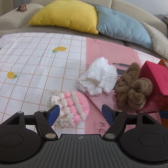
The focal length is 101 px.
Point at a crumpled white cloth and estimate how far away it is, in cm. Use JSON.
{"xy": [97, 79], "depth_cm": 25.7}
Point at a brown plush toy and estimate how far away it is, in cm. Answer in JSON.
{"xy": [133, 88], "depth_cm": 22.2}
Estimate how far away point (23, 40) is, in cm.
40.3
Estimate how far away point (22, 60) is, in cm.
32.5
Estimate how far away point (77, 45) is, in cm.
42.7
